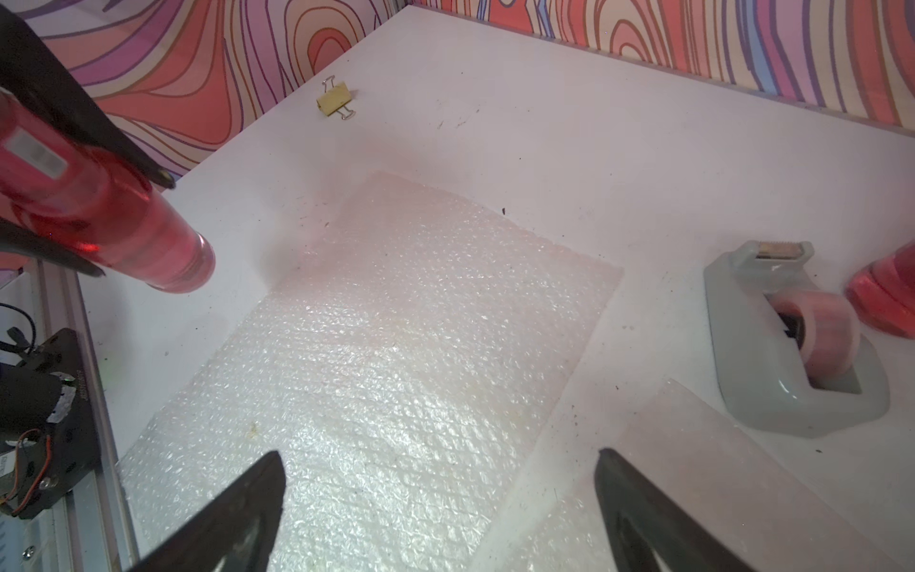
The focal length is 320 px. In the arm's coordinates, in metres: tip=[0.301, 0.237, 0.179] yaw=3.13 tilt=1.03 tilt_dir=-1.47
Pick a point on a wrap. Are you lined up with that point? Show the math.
Wrap: at (411, 346)
Going straight down, the gripper lands at: (486, 489)
Error right in the image ≈ -0.063 m
Error up in the image ≈ 0.105 m
Image right, in the arm's axes = (cos(yaw), sin(yaw)) = (cos(3.13), sin(3.13)) = (-1.000, 0.012)
Image up, in the arm's axes = (-sin(yaw), cos(yaw)) = (-0.012, -1.000)
Move = error right × image right + error up × image up = -0.063 × (-1.000, 0.012) + 0.105 × (-0.012, -1.000) = (0.062, -0.106) m
Goal = tip + move = (0.301, 0.237) + (0.062, -0.106) = (0.363, 0.131) m
Length of the move = √(0.062² + (-0.106)²) = 0.123 m
Lined up (within 0.02 m)? 0.123 ≥ 0.02, so no
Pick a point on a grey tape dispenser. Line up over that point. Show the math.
Grey tape dispenser: at (773, 346)
Going straight down, the gripper lands at: (486, 489)
Error right in the image ≈ 0.183 m
Error up in the image ≈ 0.070 m
Image right, in the arm's axes = (cos(yaw), sin(yaw)) = (cos(3.13), sin(3.13)) = (-1.000, 0.012)
Image up, in the arm's axes = (-sin(yaw), cos(yaw)) = (-0.012, -1.000)
Move = error right × image right + error up × image up = 0.183 × (-1.000, 0.012) + 0.070 × (-0.012, -1.000) = (-0.184, -0.068) m
Goal = tip + move = (0.301, 0.237) + (-0.184, -0.068) = (0.117, 0.169) m
Length of the move = √((-0.184)² + (-0.068)²) = 0.196 m
Lined up before the move (within 0.02 m)? 0.196 ≥ 0.02, so no
